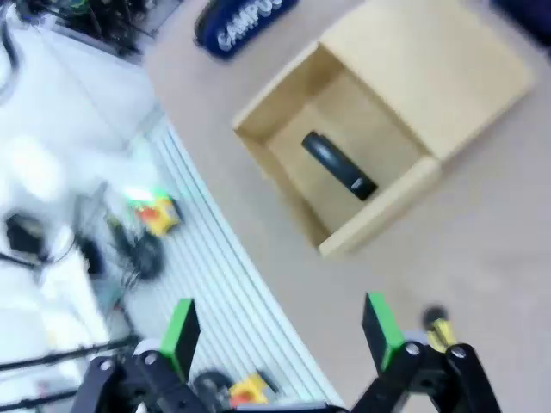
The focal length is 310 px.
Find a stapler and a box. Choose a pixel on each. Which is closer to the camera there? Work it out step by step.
Stapler: at (338, 166), depth ≈ 41.4 cm
Box: at (386, 207), depth ≈ 34.3 cm
Compare the depths: 34.3 < 41.4
Closer to the camera: box
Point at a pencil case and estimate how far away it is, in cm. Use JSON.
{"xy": [245, 22], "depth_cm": 51.2}
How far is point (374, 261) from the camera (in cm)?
42.6
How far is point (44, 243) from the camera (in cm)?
172.1
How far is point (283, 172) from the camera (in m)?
0.494
